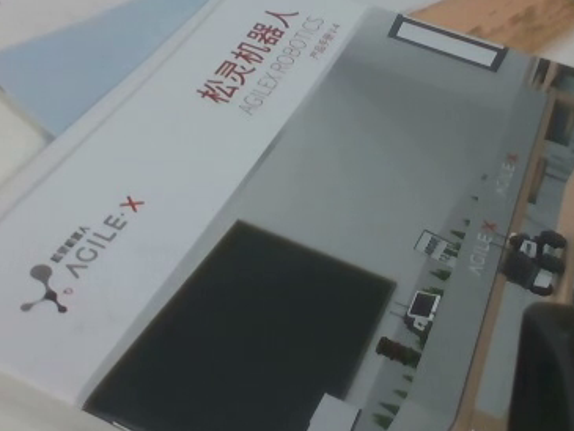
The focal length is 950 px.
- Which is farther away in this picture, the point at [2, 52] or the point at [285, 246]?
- The point at [2, 52]
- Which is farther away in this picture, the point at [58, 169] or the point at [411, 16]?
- The point at [411, 16]
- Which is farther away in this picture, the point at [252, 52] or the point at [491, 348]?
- The point at [252, 52]
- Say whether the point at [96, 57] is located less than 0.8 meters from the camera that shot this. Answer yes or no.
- Yes
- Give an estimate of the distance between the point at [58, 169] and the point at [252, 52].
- 0.091 meters
